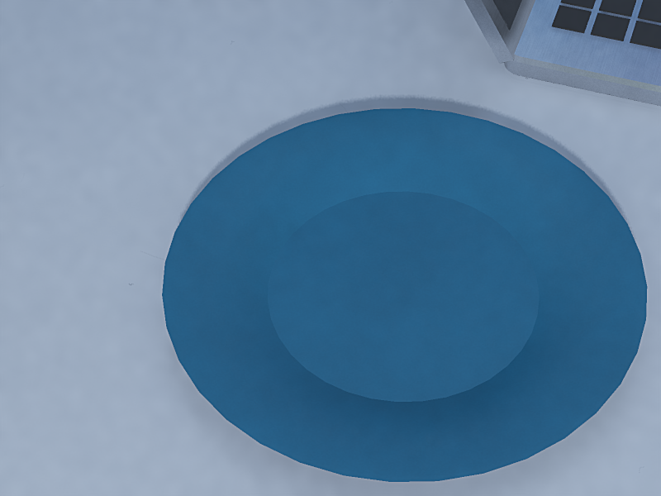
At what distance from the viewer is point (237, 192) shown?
61.5 cm

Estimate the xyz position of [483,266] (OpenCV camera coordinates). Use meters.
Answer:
(0.065, 0.008, 0.596)

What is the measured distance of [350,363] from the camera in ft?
1.851

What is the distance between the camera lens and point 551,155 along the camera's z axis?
62.4 cm

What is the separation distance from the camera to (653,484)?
53.0 cm

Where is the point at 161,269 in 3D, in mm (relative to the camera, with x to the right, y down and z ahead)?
(-72, 9, 604)

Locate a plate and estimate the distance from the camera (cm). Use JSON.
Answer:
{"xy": [404, 295], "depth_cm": 58.7}

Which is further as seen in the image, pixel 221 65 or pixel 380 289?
pixel 221 65

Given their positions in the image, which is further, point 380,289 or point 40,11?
point 40,11

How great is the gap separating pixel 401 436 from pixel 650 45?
0.826 feet

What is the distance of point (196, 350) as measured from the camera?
558 mm

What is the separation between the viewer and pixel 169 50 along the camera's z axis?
696 mm

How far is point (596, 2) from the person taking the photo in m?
0.696

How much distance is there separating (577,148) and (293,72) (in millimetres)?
141

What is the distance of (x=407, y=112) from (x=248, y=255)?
0.106 meters

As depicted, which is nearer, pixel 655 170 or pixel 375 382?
pixel 375 382

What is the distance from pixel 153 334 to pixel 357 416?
0.316 ft

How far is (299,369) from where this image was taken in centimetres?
56.1
